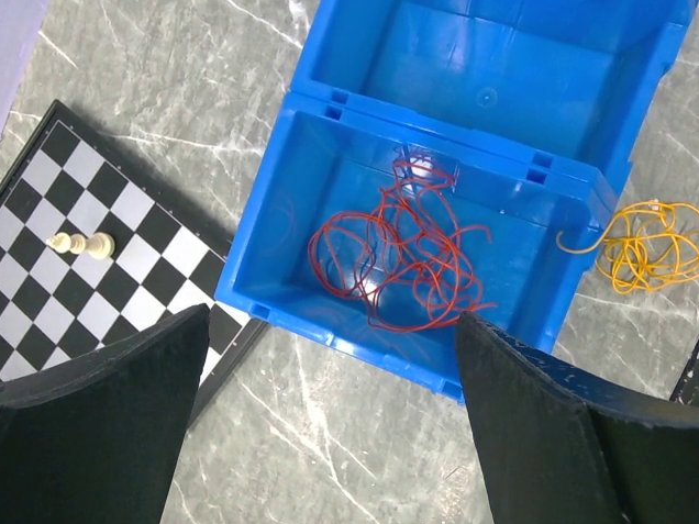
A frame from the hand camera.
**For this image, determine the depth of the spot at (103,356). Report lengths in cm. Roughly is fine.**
Roughly 10 centimeters.

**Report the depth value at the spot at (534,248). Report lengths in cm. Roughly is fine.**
Maybe 36 centimeters.

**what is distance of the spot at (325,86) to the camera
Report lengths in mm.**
Maybe 286 millimeters.

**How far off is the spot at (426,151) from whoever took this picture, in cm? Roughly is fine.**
Estimated at 28 centimeters.

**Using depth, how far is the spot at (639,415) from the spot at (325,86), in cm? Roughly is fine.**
They're about 27 centimeters apart.

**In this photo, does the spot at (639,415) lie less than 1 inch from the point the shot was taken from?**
no

